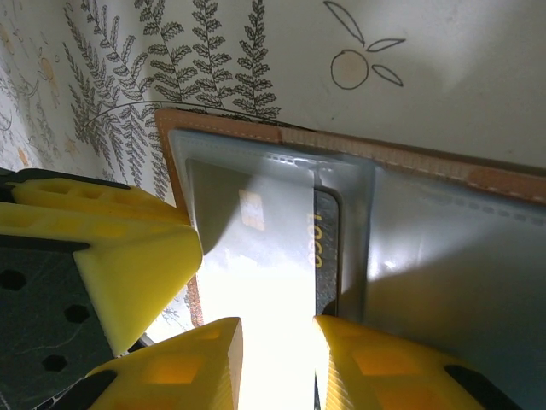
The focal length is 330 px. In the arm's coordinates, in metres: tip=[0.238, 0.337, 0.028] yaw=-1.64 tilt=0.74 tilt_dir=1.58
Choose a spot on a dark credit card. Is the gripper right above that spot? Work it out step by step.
Dark credit card: at (327, 256)
Where the gripper would land: (310, 303)
Error right in the picture ≈ 0.006 m
Error up in the picture ≈ 0.020 m
Picture right, in the arm's axes = (cos(yaw), sin(yaw)) = (cos(-1.64), sin(-1.64)) = (-0.069, -0.998)
Picture up, in the arm's axes = (-sin(yaw), cos(yaw)) = (0.998, -0.069)
Move = error right · picture right + error up · picture up = 0.006 · (-0.069, -0.998) + 0.020 · (0.998, -0.069) = (0.020, -0.007) m
Goal = tip + move = (0.238, 0.337) + (0.020, -0.007) = (0.258, 0.330) m
Length of the move = √(0.020² + (-0.007)²) = 0.021 m
Lined up (within 0.02 m)? 0.021 ≥ 0.02, so no
